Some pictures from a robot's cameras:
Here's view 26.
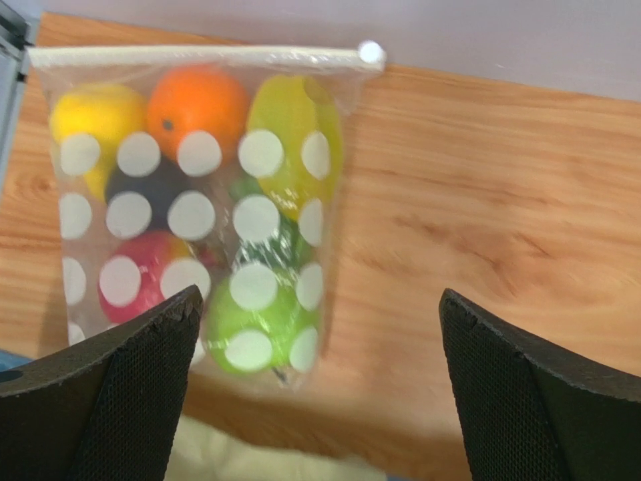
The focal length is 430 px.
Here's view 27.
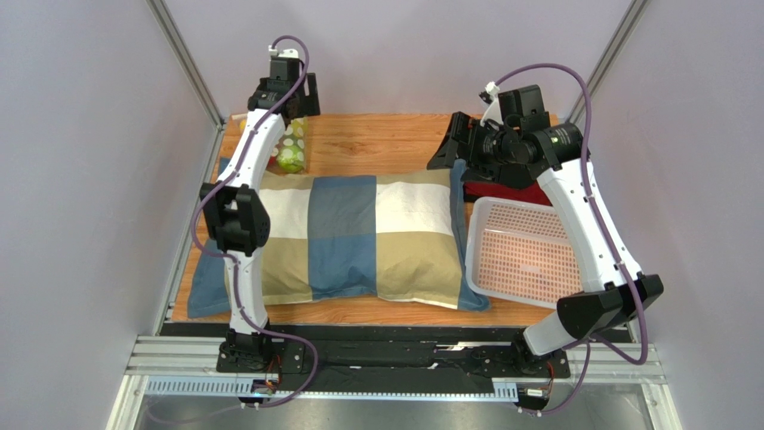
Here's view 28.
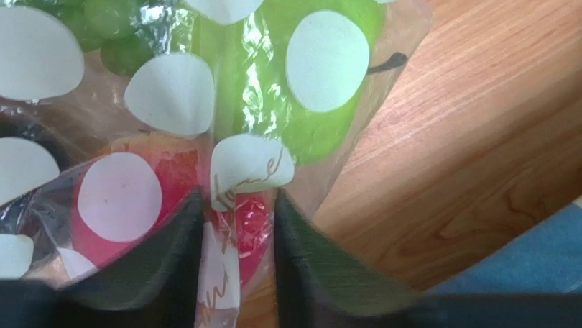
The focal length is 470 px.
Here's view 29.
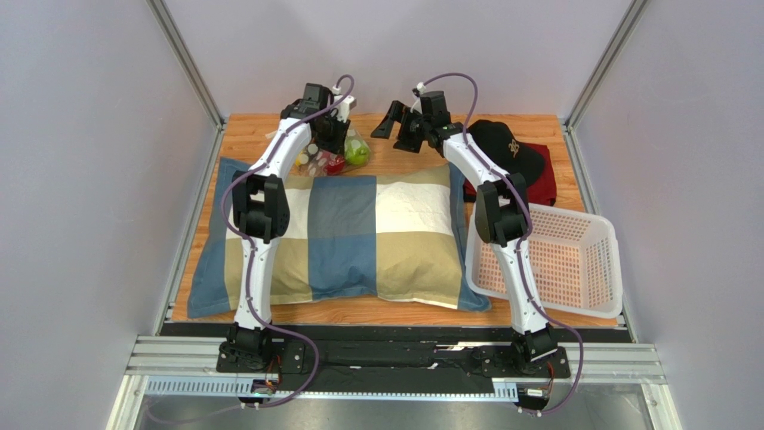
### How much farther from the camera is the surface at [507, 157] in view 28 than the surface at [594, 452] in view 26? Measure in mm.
184 millimeters

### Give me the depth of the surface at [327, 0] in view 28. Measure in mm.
135 millimeters

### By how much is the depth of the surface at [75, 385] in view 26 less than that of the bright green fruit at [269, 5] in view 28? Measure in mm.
55 millimeters

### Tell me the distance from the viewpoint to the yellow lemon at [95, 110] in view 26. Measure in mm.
298 millimeters

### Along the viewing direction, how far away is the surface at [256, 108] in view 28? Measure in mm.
135 millimeters

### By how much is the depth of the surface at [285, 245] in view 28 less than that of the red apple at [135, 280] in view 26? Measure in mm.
169 millimeters

